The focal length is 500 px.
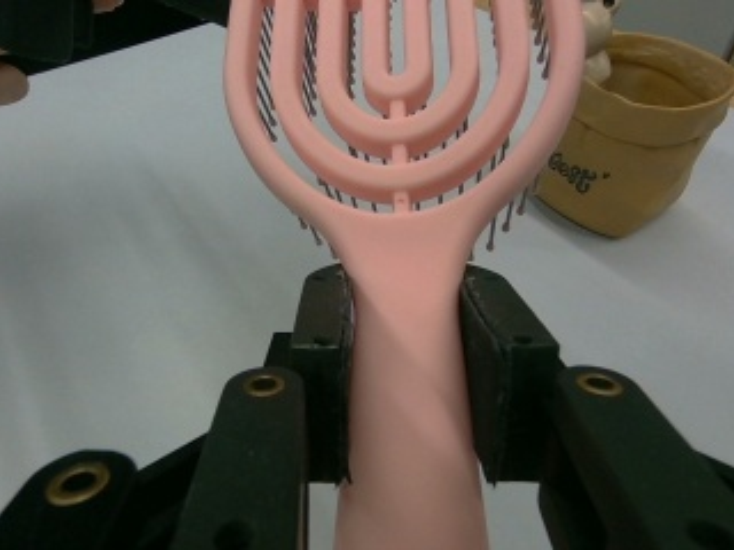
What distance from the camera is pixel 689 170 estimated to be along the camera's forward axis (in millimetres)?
249

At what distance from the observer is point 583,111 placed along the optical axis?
9.27 inches

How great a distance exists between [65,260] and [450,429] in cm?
27.4

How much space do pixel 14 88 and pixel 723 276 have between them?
327 mm

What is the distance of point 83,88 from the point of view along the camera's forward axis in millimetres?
420

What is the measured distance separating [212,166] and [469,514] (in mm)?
303

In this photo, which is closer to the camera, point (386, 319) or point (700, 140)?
point (386, 319)

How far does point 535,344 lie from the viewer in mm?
70

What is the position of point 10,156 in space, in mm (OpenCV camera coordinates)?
(-258, -86, 353)

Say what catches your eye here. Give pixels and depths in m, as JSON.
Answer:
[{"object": "handle", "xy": [407, 388], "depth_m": 0.080}]

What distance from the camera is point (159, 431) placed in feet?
0.679

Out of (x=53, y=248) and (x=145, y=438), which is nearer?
(x=145, y=438)

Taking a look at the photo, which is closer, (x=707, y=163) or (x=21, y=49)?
(x=21, y=49)

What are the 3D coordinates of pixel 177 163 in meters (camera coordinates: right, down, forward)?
(-0.129, -0.076, 0.338)

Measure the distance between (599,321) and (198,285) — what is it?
0.657 feet

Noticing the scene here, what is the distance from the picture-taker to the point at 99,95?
41.0 centimetres

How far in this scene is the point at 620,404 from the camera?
0.211 ft

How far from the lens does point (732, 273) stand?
249mm
